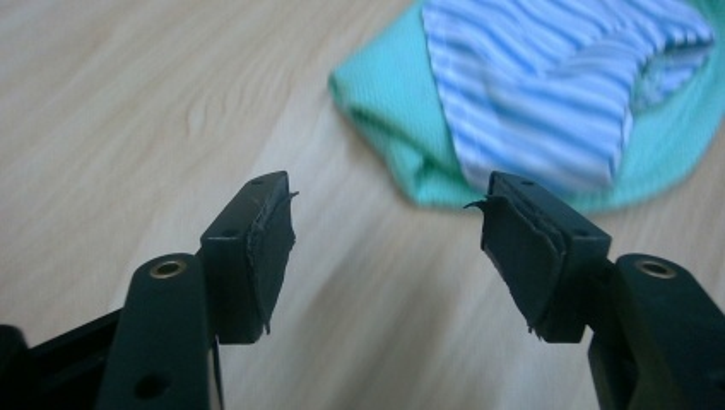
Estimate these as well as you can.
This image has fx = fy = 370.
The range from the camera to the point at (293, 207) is 139 mm.
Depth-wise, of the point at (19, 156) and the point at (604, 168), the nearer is the point at (604, 168).
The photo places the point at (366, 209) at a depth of 138 mm.
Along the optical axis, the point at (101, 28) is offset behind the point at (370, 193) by 42 mm.
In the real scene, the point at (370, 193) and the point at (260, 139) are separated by 52 mm, point to point.
